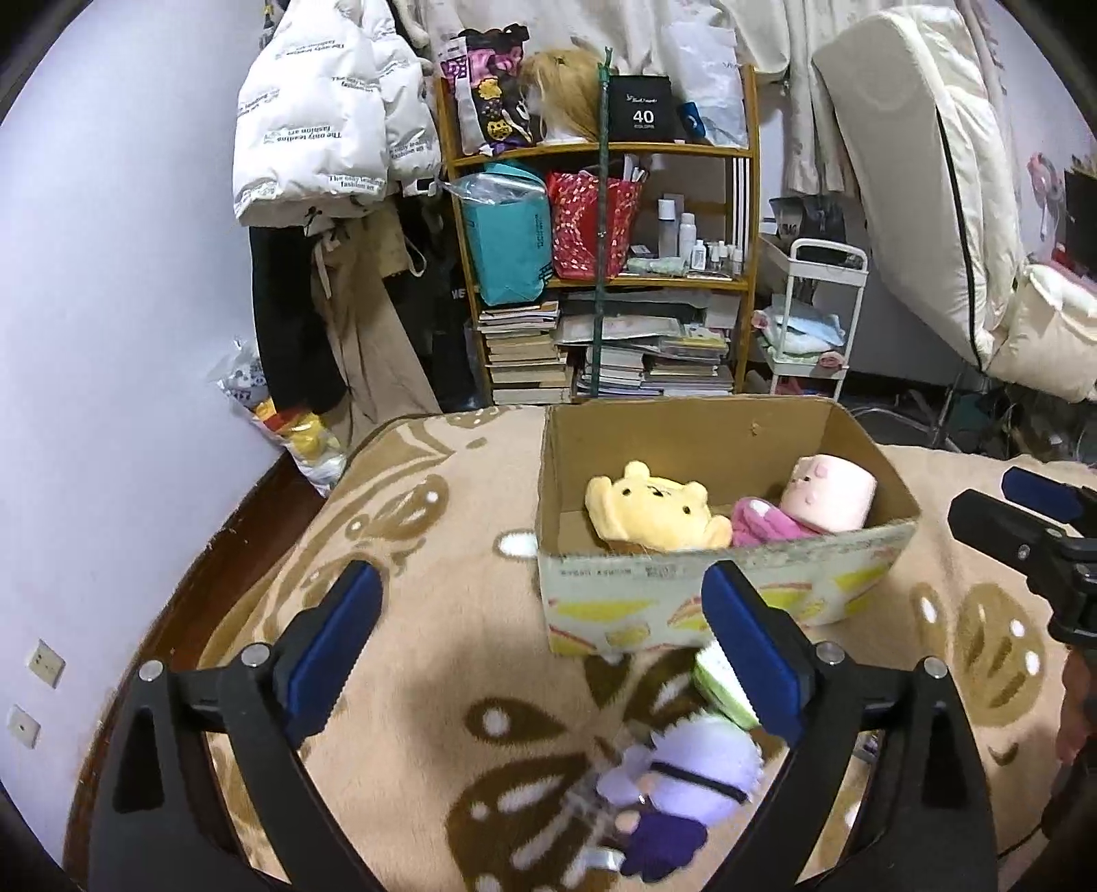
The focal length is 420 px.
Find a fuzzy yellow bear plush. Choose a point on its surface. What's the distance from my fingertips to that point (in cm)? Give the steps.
Where the fingertips would meet: pixel (541, 558), depth ≈ 13.1 cm
Fuzzy yellow bear plush: pixel (649, 512), depth ≈ 29.3 cm
Forward = object depth − fingertip depth = 29.3 − 13.1 = 16.2 cm
Right of the fingertips ≈ 7.6 cm
Down from the fingertips ≈ 1.2 cm
Distance = √(forward² + right² + down²) = √(16.2² + 7.6² + 1.2²) = 17.9 cm
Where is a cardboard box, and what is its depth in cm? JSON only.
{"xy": [607, 602], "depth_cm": 21.4}
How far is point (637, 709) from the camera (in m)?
0.228
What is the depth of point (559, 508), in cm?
34.8
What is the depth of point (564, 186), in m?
0.792
